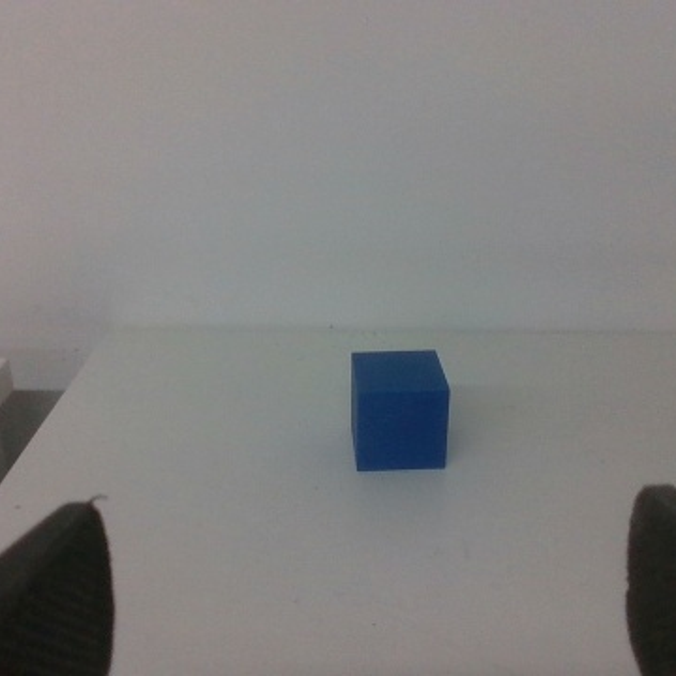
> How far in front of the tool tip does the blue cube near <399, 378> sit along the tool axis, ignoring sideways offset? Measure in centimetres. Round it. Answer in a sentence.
For the fingertips to be even with the blue cube near <399, 378>, the arm must advance 32 cm.
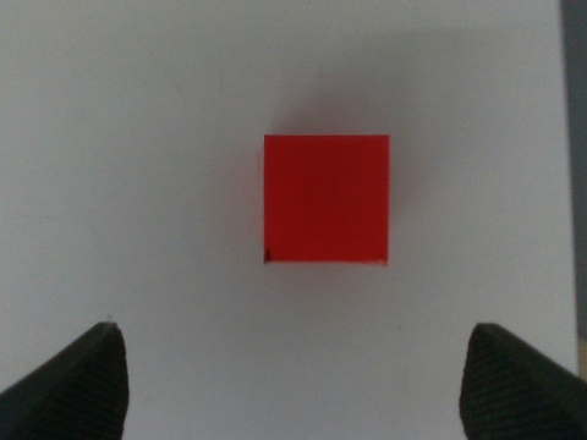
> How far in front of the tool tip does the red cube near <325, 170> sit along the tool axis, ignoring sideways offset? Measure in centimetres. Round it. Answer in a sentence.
For the fingertips to be even with the red cube near <325, 170>, the arm must advance 10 cm.
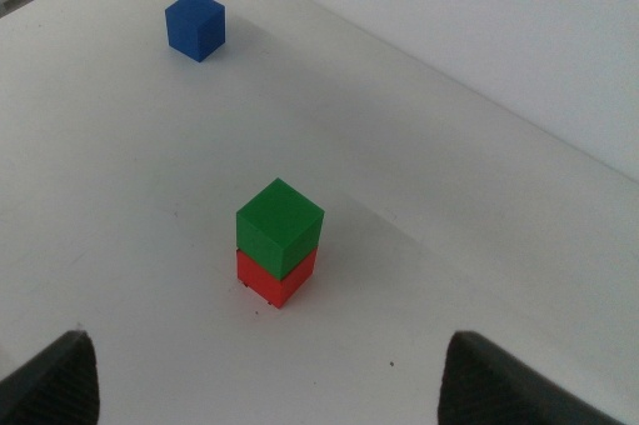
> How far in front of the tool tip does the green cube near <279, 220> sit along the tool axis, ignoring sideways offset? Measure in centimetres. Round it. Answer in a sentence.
For the fingertips to be even with the green cube near <279, 220>, the arm must advance 30 cm.
